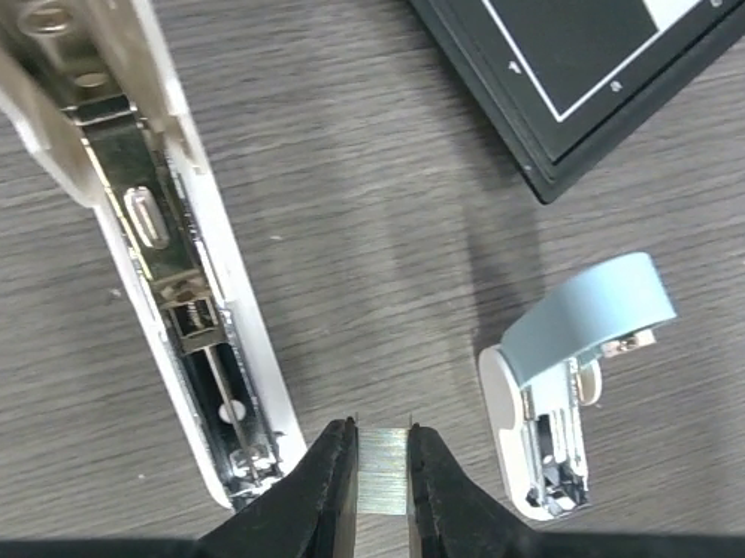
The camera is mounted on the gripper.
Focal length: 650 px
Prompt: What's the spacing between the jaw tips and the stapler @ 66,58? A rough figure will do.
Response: 0.09 m

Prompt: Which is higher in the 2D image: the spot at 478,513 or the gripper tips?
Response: the gripper tips

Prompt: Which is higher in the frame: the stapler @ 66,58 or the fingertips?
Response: the stapler @ 66,58

